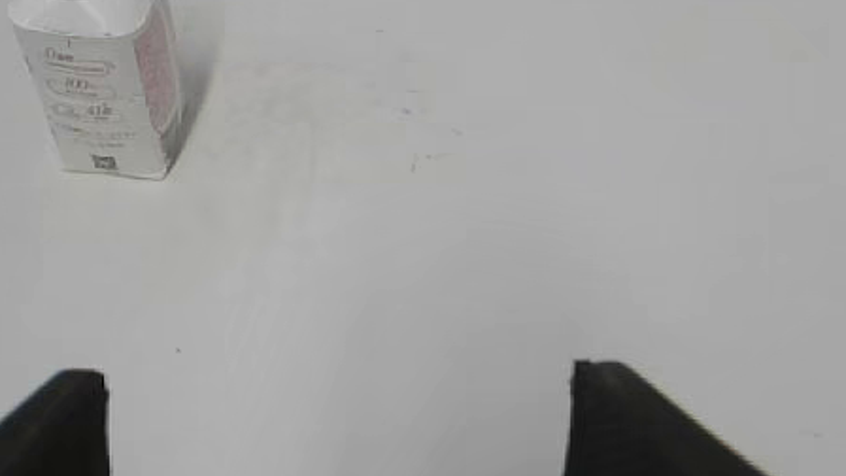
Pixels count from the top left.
gap between jaw tips and the bottle?
[A] 0.304 m [B] 0.176 m
=> A
